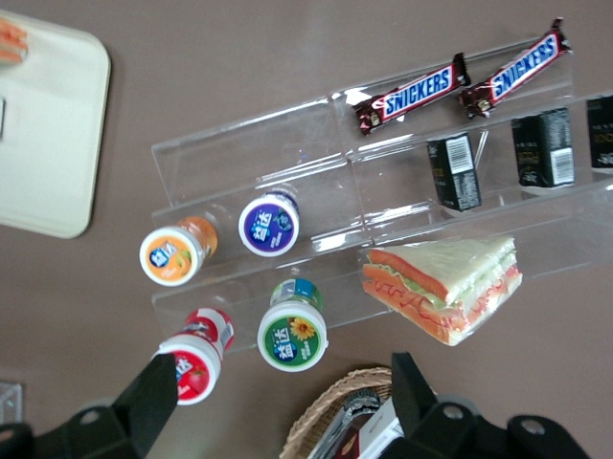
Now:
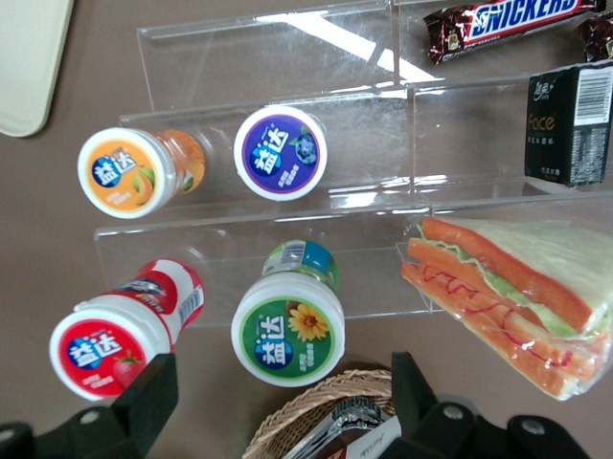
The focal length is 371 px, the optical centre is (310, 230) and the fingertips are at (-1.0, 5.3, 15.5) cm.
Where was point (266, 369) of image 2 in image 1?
[283, 362]
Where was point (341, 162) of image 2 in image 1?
[312, 218]
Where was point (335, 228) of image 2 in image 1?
[314, 266]
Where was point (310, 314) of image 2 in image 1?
[302, 323]
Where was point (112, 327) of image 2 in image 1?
[185, 353]
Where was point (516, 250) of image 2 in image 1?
[418, 263]
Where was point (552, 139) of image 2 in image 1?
[444, 182]
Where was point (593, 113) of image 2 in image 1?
[462, 164]
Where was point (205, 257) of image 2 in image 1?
[229, 302]
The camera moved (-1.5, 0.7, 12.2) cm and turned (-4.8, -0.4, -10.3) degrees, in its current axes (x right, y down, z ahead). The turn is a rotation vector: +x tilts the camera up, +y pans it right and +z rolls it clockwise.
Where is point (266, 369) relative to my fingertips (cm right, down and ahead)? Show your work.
Same point in image 1: (283, 362)
Lens distortion: small
Without the rotation = (283, 362) rotated by (4.8, 0.4, 10.3) degrees = (266, 322)
Shift in y = 322 - 369 = -47 px
Pixels from centre = 322 - 230 = 92 px
Depth = (focal length * move down - pixels from centre * move ahead) / shift = (371 * 0.7 - 92 * 12.2) / (-47) = (259.7 - 1122.4) / (-47) = -862.7 / (-47) = 18.4 cm
Right of the camera = (x - centre x) * depth / focal length = (266 - 310) * 18.4 / 371 = -2.2 cm
Down from the camera = (y - centre y) * depth / focal length = (369 - 230) * 18.4 / 371 = 6.9 cm
From the fingertips = (right, down, depth) - fingertips = (-2.2, 6.9, 18.4) - (-1.0, 5.3, 15.5) = (-1.2, 1.6, 2.9) cm
Would closing now pinch that exact spot? no
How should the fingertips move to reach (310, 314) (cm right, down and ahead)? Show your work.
Same point in image 1: (302, 323)
Lens distortion: small
Without the rotation = (302, 323) rotated by (4.8, 0.4, 10.3) degrees = (291, 288)
Shift in y = 288 - 314 = -26 px
Pixels from centre = 288 - 230 = 58 px
Depth = (focal length * move down - pixels from centre * move ahead) / shift = (371 * 0.7 - 58 * 12.2) / (-26) = (259.7 - 707.6) / (-26) = -447.9 / (-26) = 17.2 cm
Right of the camera = (x - centre x) * depth / focal length = (310 - 310) * 17.2 / 371 = 0.0 cm
Down from the camera = (y - centre y) * depth / focal length = (314 - 230) * 17.2 / 371 = 3.9 cm
From the fingertips = (right, down, depth) - fingertips = (0.0, 3.9, 17.2) - (-1.0, 5.3, 15.5) = (1.0, -1.4, 1.7) cm
Would closing now pinch that exact spot? no
